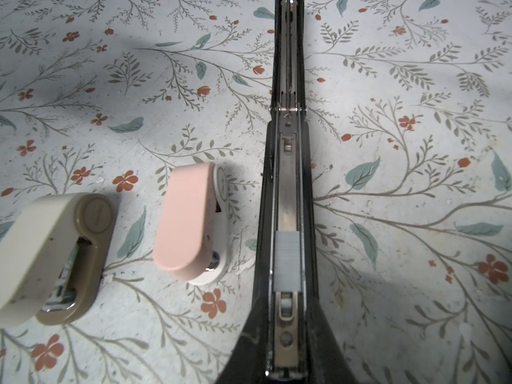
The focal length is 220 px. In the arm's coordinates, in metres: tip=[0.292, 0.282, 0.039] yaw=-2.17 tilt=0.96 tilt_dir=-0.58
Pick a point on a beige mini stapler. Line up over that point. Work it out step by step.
Beige mini stapler: pixel (41, 245)
Where the gripper would land: (285, 310)
Error right in the picture ≈ -0.116 m
Error up in the picture ≈ 0.026 m
Picture right, in the arm's axes = (cos(yaw), sin(yaw)) = (cos(-2.17), sin(-2.17)) = (-0.564, -0.826)
Picture up, in the arm's axes = (-sin(yaw), cos(yaw)) = (0.826, -0.564)
Move = error right · picture right + error up · picture up = -0.116 · (-0.564, -0.826) + 0.026 · (0.826, -0.564) = (0.087, 0.081) m
Target = tip + move = (0.292, 0.282) + (0.087, 0.081) = (0.379, 0.363) m
Distance to move = √(0.087² + 0.081²) = 0.119 m
Lined up already (within 0.02 m)? 0.119 ≥ 0.02, so no
